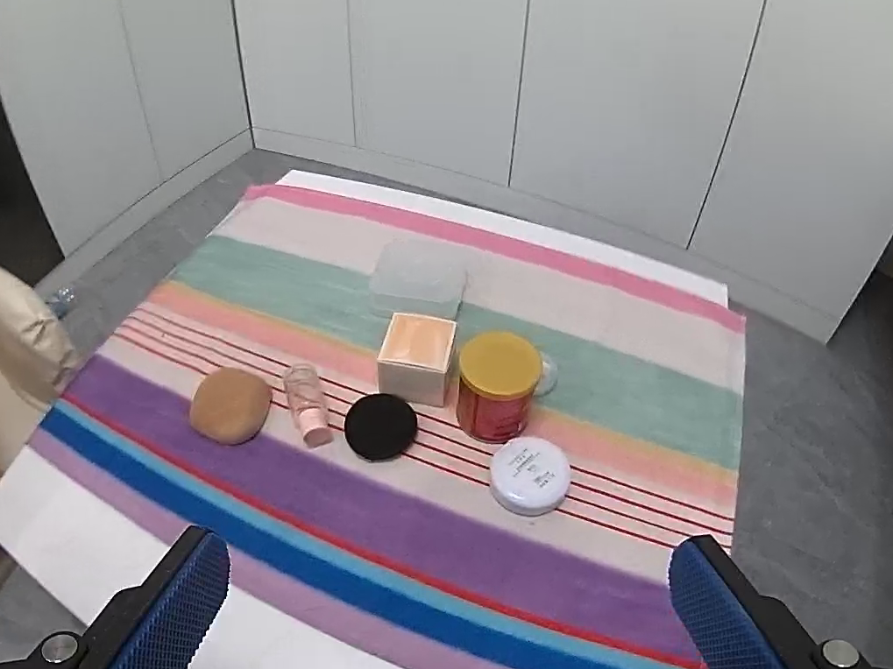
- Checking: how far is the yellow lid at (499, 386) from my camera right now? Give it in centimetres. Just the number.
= 35.1
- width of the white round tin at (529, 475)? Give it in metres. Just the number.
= 0.055
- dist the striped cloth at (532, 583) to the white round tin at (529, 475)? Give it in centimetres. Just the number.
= 7.3
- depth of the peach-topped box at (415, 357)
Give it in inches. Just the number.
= 15.2
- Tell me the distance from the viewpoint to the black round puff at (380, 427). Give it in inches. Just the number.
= 15.3
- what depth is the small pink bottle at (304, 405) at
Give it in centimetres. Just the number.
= 38.8
